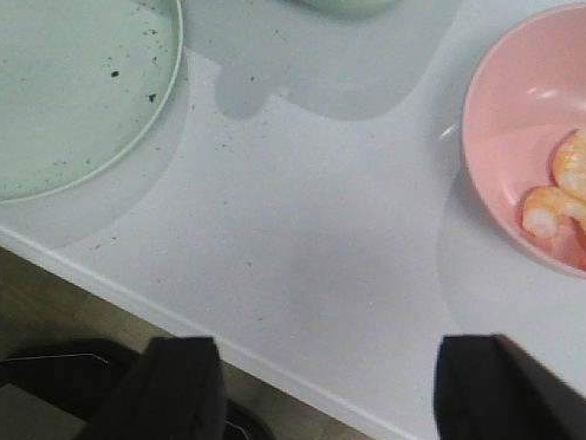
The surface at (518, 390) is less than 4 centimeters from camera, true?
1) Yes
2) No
2
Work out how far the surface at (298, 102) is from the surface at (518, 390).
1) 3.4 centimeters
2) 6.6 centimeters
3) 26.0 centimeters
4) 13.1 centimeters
3
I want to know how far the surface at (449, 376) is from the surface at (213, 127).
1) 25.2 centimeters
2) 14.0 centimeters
1
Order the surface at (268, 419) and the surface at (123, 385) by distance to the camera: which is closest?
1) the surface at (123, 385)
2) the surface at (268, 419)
1
